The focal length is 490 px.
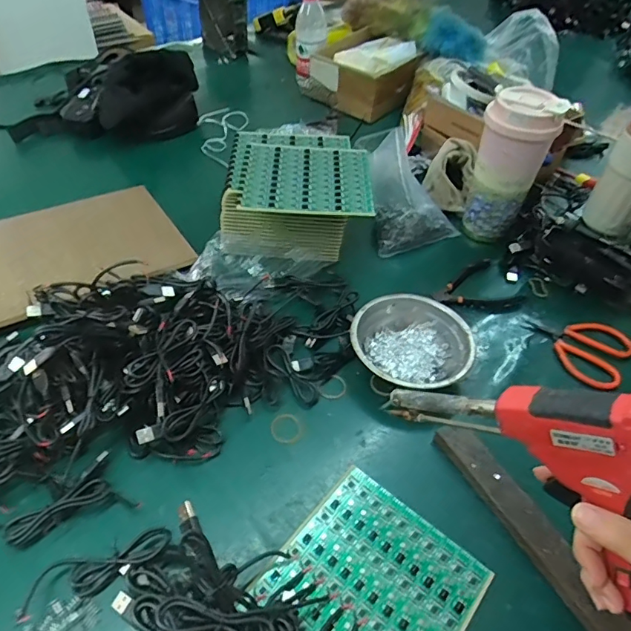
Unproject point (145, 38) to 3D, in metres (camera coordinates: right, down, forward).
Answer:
(-0.723, -1.174, 2.079)

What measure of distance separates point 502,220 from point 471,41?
37.8 centimetres

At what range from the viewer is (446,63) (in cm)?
81.3

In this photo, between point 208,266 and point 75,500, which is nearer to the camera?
point 75,500

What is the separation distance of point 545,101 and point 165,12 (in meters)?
2.359

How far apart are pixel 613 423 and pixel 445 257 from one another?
440 mm

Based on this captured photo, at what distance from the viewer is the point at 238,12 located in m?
0.977

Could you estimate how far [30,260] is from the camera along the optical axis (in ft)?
1.891

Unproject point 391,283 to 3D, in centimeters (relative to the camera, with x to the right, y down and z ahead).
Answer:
(11.6, -4.9, 74.8)

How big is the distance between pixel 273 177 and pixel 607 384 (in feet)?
1.426

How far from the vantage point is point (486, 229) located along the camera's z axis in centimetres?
65.3

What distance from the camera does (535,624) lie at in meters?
0.368

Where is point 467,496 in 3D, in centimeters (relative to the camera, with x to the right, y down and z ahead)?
(13.5, 16.1, 43.7)

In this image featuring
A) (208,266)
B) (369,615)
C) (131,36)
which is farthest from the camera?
(131,36)

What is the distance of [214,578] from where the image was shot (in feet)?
1.123

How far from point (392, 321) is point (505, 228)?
229mm

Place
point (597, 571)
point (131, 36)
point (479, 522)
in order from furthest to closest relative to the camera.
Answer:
point (131, 36), point (479, 522), point (597, 571)

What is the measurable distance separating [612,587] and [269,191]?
47.0 centimetres

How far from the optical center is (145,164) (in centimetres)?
82.6

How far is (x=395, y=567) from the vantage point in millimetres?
392

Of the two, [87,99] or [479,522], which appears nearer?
[479,522]

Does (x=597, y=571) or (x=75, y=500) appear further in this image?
(x=75, y=500)

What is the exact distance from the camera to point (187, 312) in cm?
51.4
